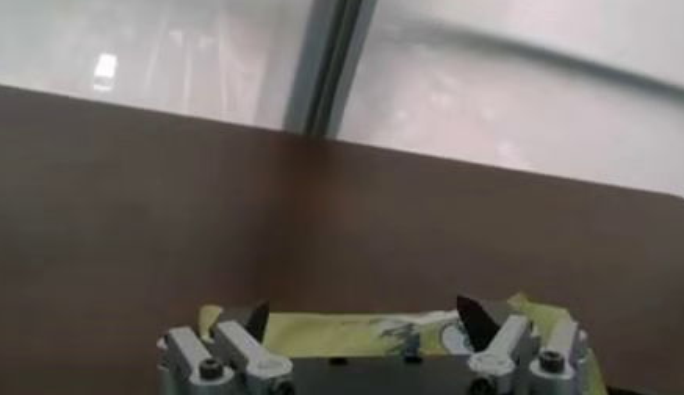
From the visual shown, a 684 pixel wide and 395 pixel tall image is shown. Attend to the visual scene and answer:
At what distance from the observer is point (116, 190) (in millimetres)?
479

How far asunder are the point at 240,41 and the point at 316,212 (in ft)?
1.114

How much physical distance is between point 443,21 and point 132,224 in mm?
571

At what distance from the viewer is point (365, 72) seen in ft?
2.683

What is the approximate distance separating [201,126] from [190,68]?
16.9cm

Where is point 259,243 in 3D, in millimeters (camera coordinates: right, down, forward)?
(-75, 42, 469)

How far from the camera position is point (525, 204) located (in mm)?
681

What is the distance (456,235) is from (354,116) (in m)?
0.350

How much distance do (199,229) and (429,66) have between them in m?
0.515

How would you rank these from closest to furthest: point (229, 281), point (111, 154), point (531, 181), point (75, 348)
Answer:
point (75, 348)
point (229, 281)
point (111, 154)
point (531, 181)

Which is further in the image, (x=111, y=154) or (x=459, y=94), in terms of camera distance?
(x=459, y=94)

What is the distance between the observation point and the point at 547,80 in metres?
0.890

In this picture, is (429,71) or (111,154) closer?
(111,154)

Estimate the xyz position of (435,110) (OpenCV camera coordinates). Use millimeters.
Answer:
(161, -148, 877)

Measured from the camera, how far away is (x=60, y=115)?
557 millimetres

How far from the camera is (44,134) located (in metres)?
0.522

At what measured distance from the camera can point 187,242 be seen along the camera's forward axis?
0.446 metres

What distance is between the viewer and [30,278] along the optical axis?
1.215 feet

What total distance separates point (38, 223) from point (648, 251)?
695 mm

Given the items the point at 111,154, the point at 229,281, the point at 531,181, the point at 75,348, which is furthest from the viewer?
the point at 531,181

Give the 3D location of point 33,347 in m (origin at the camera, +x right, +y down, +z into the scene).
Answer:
(-0.195, 0.095, 0.327)

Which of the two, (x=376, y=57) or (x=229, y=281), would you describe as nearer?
(x=229, y=281)

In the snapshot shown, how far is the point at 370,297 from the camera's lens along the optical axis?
45.1cm
